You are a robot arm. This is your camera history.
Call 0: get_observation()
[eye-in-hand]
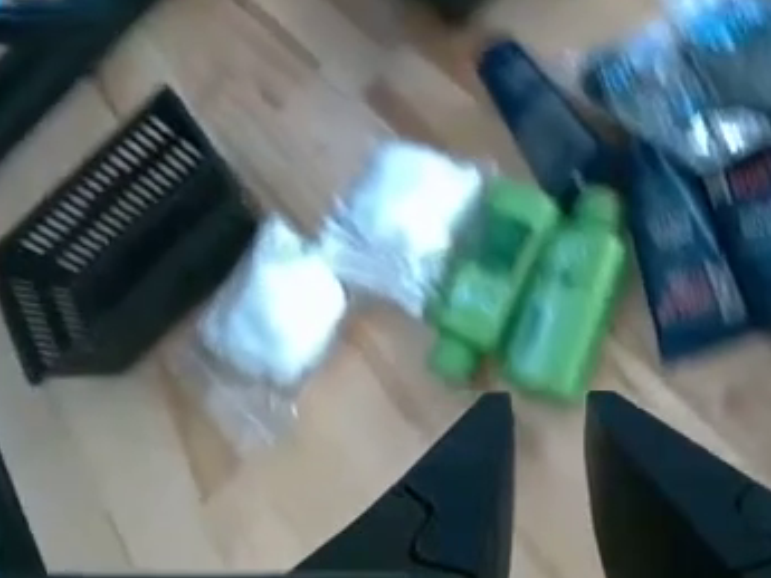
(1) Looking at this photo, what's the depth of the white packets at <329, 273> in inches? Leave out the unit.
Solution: 15.2
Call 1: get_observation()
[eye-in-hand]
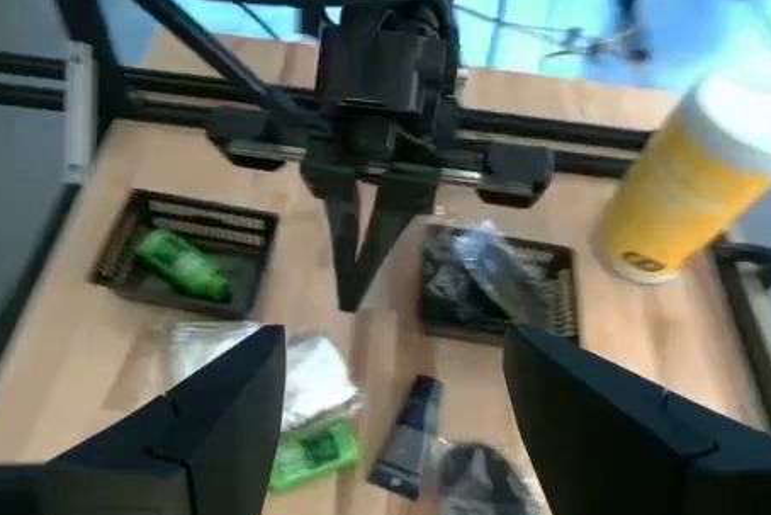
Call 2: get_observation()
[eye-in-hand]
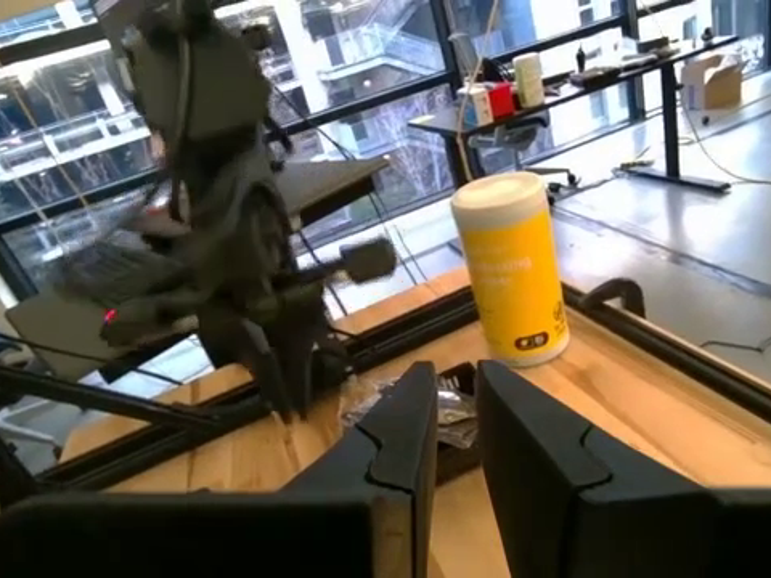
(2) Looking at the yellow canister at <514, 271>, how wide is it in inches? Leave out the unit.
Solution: 3.8
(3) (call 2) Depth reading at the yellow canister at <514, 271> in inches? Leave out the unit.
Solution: 22.6
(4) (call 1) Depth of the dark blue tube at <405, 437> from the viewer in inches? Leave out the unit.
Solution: 18.8
